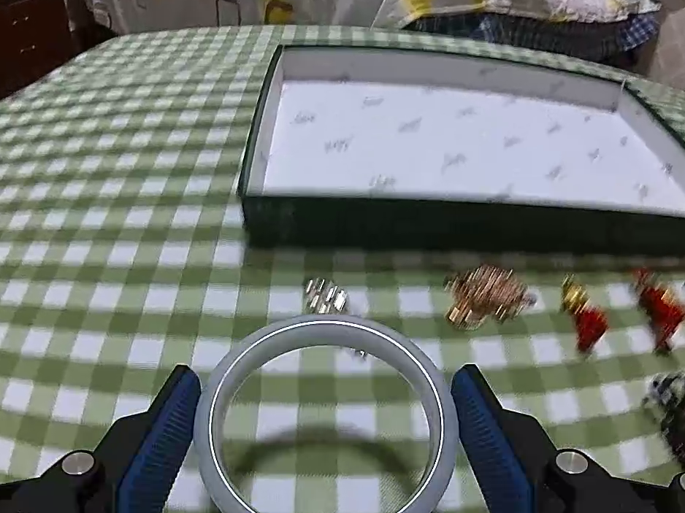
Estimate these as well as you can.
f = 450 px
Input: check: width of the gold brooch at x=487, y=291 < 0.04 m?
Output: yes
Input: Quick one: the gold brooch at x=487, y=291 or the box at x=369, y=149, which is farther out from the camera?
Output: the box
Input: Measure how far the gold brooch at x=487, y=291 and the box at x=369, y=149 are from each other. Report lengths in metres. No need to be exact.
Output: 0.13 m
